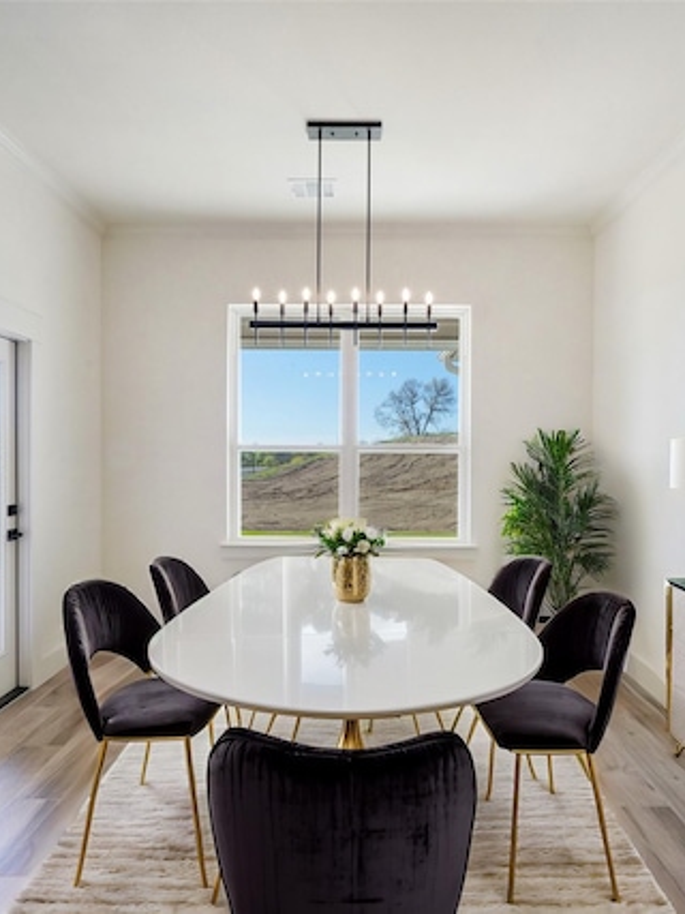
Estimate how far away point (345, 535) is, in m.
2.326
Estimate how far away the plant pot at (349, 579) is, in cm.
235.0
